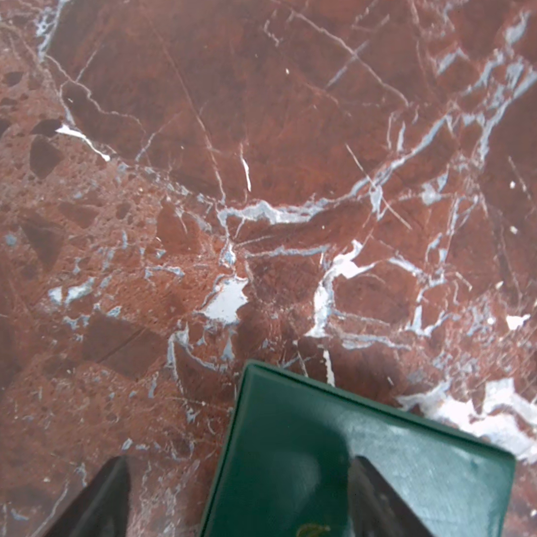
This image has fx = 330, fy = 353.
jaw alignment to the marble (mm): 64 left / 56 up
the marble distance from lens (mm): 144
